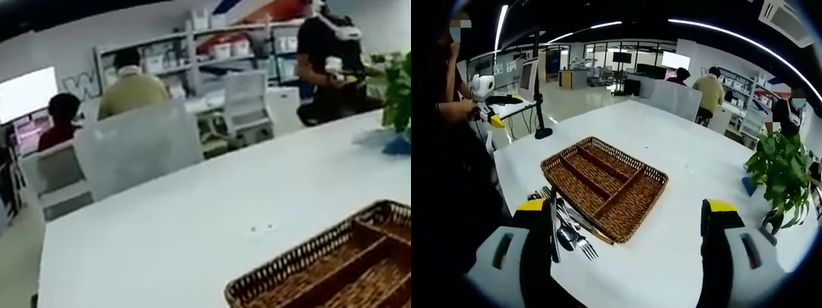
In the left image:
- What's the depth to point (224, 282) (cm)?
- 49.6 centimetres or so.
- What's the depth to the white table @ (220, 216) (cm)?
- 74.3 centimetres or so.
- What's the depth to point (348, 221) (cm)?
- 49.6 centimetres or so.
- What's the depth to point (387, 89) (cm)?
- 79.6 centimetres or so.
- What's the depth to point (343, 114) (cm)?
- 159.7 centimetres or so.
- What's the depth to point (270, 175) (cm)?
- 92.7 centimetres or so.
